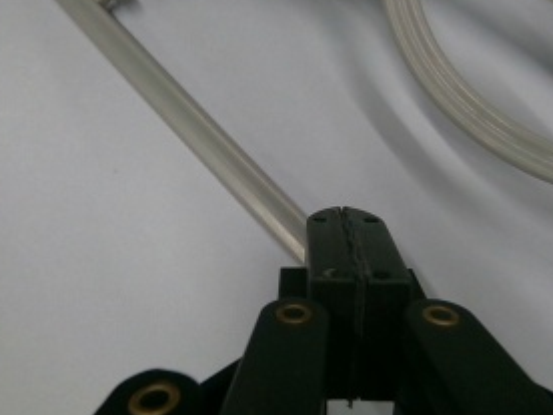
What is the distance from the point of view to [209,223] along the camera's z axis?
11.2 centimetres

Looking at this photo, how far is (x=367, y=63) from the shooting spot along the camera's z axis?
0.507 feet

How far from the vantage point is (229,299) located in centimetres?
10.1

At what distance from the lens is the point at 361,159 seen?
0.126 m

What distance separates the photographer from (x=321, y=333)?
6.1cm

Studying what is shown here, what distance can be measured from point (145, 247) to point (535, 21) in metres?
0.157

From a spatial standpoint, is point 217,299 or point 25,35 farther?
point 25,35

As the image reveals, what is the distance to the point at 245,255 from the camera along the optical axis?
0.107 m

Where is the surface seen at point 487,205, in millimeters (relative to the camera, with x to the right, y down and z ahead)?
(57, -1, 115)

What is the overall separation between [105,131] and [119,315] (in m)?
0.060

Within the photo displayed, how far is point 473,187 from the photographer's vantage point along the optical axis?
0.119m

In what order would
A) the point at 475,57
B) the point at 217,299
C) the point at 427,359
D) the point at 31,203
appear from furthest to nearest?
the point at 475,57
the point at 31,203
the point at 217,299
the point at 427,359

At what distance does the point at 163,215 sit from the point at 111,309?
26 millimetres

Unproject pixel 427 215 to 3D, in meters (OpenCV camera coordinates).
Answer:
(0.040, 0.002, 0.112)

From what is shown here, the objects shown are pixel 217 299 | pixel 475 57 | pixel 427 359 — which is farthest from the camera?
pixel 475 57

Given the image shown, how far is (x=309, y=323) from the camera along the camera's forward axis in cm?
6.3

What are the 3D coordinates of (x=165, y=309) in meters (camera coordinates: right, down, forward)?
(-0.025, 0.023, 0.100)

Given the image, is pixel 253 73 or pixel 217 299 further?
pixel 253 73

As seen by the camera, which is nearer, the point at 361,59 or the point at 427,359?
the point at 427,359

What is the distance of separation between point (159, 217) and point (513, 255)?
3.69 inches

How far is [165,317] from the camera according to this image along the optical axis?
0.326 feet

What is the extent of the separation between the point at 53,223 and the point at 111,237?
0.066ft

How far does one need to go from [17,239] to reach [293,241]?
0.084 m
